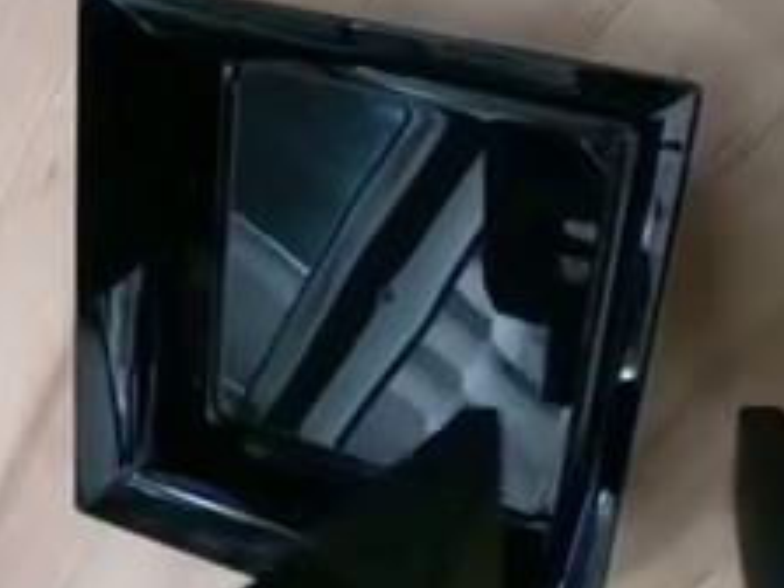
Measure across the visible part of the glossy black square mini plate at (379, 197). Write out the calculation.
True size ≈ 5.7 cm
Edge pixels: (77, 282), (641, 389)
Size in pixels = √((641 - 77)² + (389 - 282)²) = 574 px
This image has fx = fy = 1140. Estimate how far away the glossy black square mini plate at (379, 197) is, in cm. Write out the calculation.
Depth = focal length · true size / size in pixels = 1140 · 5.7 / 574 = 11.3 cm
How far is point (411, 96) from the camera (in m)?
0.109
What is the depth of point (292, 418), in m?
0.123
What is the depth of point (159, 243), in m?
0.117
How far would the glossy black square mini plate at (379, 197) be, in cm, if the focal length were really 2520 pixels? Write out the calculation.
Depth = focal length · true size / size in pixels = 2520 · 5.7 / 574 = 25.0 cm
